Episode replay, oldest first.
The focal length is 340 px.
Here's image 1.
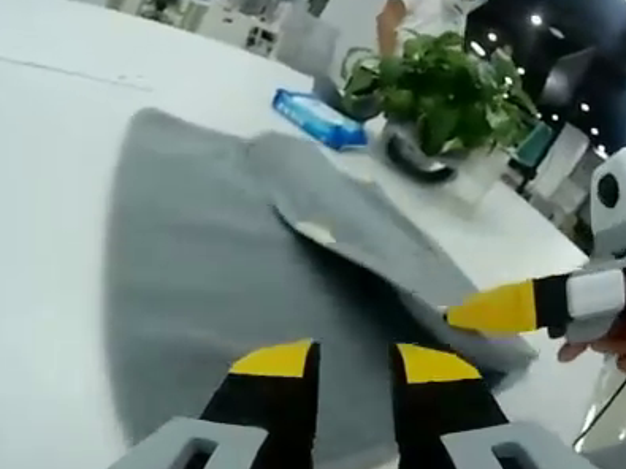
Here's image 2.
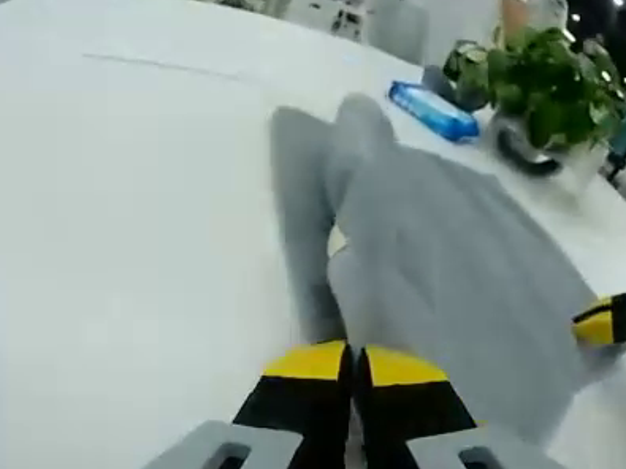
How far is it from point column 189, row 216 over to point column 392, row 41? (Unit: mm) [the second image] 2300
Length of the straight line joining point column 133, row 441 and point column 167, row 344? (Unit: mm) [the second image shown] 52
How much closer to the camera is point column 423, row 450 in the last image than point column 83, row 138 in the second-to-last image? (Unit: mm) 181
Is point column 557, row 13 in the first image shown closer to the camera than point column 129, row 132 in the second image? no
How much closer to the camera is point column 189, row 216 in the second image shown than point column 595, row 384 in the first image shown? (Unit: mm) 96
